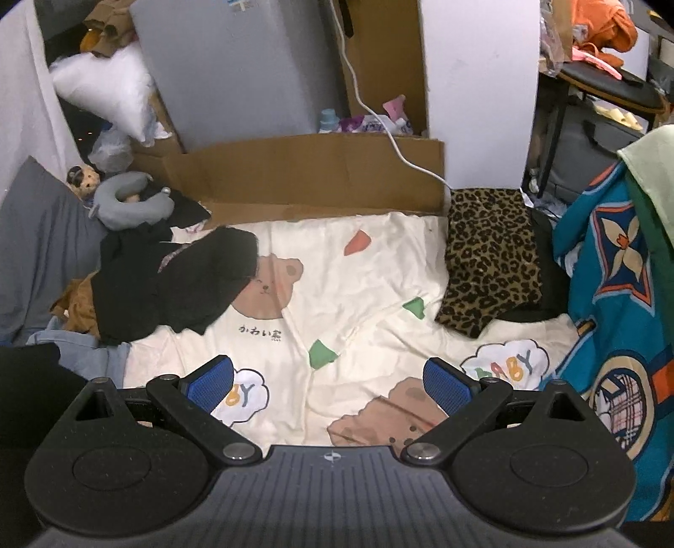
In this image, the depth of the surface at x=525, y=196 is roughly 27.7 in.
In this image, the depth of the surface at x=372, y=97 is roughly 34.6 in.
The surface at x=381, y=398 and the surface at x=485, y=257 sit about 13.5 in from each other.
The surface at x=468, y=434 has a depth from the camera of 2.5 in.
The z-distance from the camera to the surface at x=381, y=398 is 21.1 in.
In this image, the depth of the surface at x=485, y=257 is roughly 23.3 in.
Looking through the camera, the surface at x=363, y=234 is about 31.3 in away.
